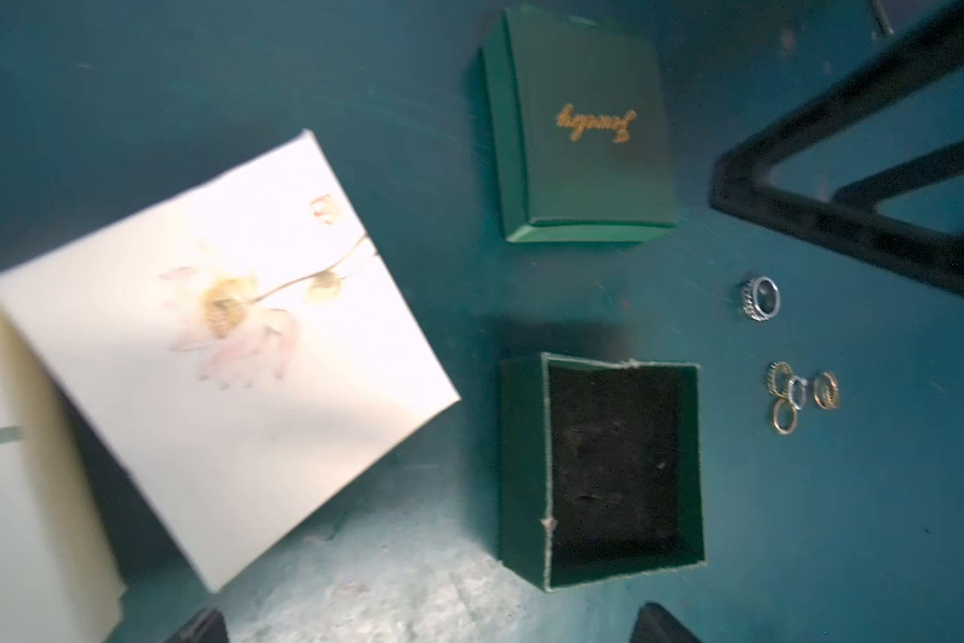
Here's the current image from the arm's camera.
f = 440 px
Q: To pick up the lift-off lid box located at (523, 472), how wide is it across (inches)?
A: It measures about 3.5 inches.
